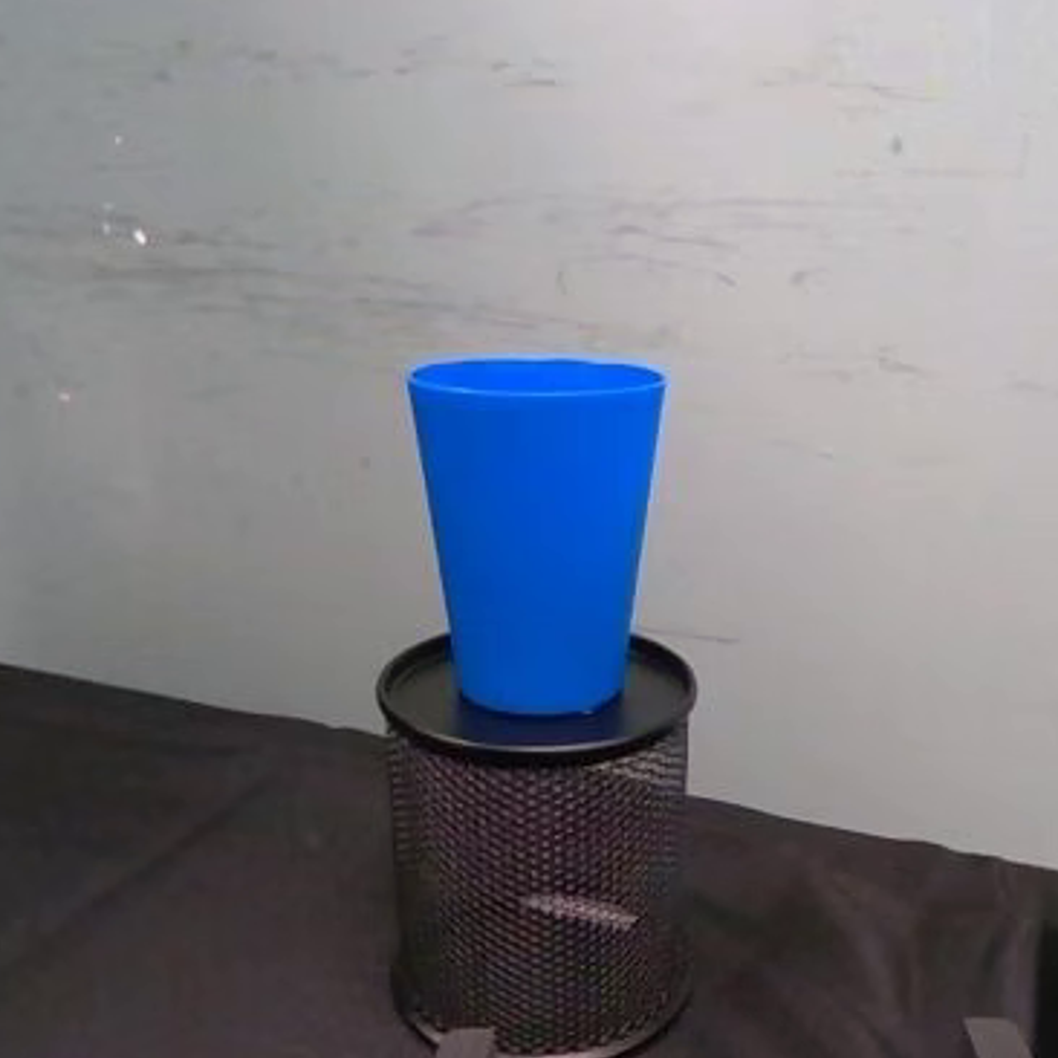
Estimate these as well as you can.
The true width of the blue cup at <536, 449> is 50 mm.
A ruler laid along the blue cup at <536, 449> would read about 95 mm.
